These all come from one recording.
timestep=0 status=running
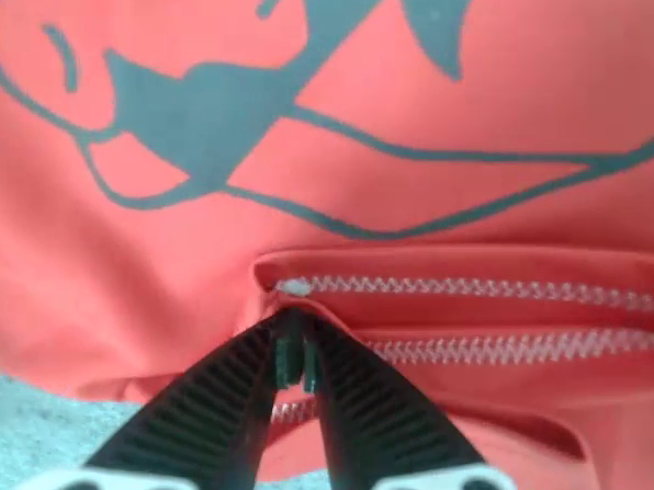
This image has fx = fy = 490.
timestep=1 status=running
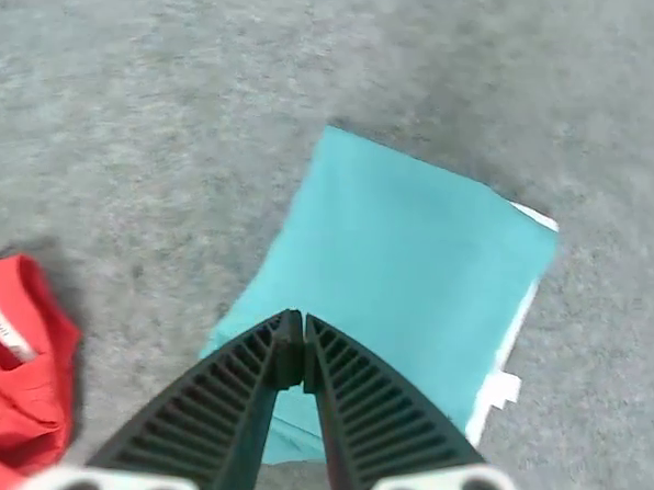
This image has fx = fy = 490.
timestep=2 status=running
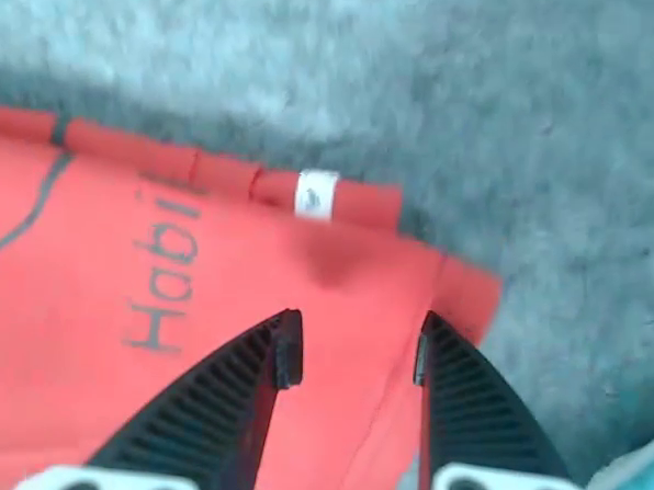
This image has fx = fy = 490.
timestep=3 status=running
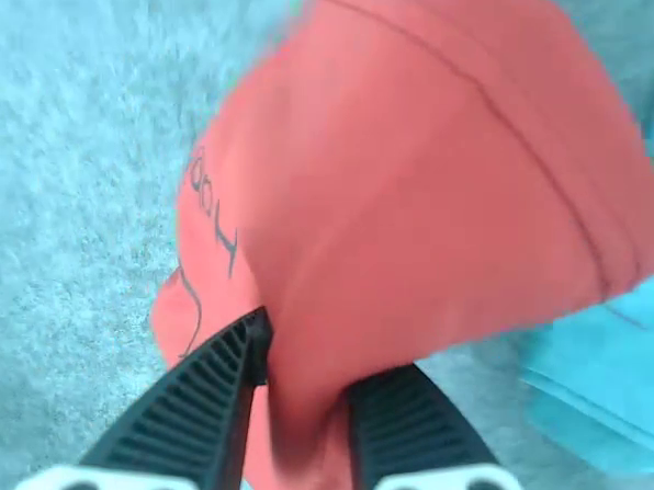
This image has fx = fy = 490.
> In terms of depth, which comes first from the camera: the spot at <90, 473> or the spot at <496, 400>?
Should be the spot at <90, 473>.
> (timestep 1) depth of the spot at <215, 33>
It's 301 millimeters away.
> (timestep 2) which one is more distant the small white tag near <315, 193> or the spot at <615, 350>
That would be the spot at <615, 350>.
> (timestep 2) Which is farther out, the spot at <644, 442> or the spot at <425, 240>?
The spot at <644, 442> is further.
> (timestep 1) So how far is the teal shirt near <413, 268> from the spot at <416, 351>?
Around 44 millimeters.
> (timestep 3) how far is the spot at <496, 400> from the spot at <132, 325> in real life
They're about 180 millimeters apart.
